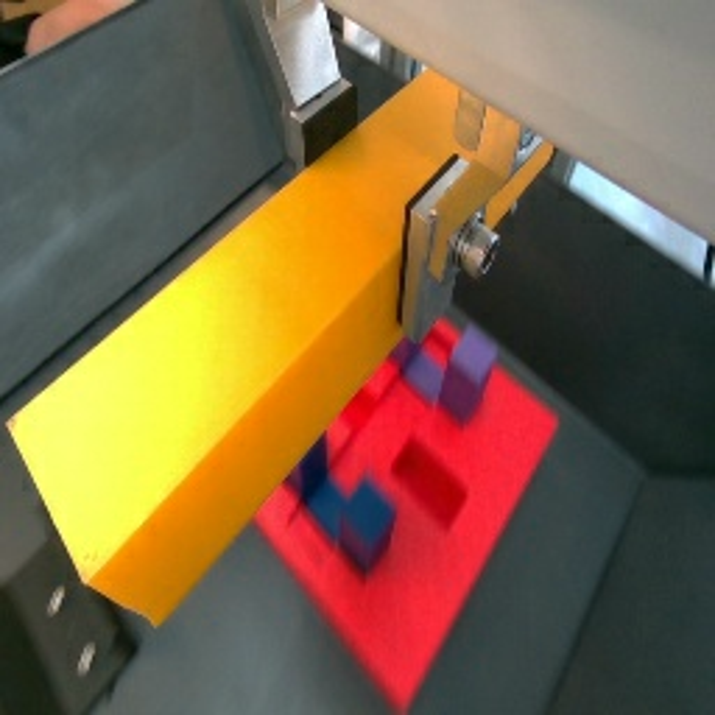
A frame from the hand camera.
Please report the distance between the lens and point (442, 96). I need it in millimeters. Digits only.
166
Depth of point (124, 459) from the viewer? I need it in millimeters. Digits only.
100
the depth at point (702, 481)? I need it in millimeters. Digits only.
391
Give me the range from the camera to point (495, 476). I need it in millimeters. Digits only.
375
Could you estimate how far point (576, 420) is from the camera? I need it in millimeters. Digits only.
459
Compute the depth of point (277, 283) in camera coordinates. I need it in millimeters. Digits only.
125
